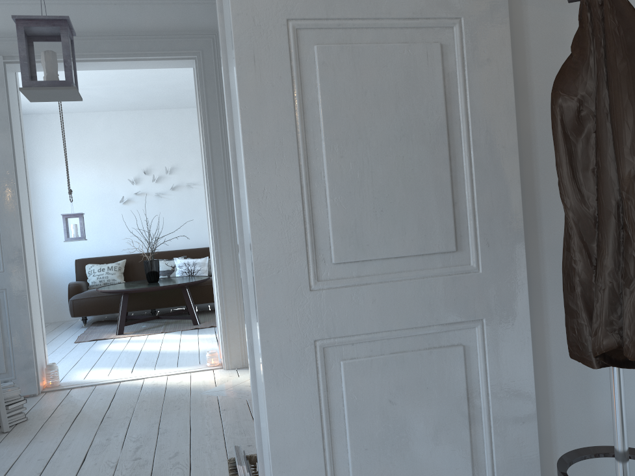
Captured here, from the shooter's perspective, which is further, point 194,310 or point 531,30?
point 194,310

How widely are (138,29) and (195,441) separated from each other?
2.94m

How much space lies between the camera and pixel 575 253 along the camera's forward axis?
111 cm

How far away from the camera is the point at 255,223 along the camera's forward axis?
4.16 ft

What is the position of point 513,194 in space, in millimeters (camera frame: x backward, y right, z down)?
(-1400, 474, -105)

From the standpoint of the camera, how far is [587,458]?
4.25 ft

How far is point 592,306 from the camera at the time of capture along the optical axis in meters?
1.12

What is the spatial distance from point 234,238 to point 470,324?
308 centimetres

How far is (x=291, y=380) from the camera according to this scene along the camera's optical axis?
1.29 meters

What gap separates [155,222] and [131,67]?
13.1 ft

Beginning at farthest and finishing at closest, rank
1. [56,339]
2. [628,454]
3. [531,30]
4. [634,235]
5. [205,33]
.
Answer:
[56,339] → [205,33] → [531,30] → [628,454] → [634,235]

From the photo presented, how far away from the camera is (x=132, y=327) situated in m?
6.71

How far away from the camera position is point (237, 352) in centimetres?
431

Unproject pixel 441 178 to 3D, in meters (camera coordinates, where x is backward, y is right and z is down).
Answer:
(-1.36, 0.29, -0.14)

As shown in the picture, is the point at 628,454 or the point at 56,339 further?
the point at 56,339

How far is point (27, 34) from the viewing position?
250 centimetres

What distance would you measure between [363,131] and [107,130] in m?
7.35

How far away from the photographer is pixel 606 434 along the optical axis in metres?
1.56

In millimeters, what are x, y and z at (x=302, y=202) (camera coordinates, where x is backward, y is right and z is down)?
(-1291, -33, -78)

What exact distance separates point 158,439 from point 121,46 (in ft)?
8.99

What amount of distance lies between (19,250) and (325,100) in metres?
3.38

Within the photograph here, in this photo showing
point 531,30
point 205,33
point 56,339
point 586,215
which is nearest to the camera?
point 586,215

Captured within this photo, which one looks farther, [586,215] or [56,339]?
[56,339]
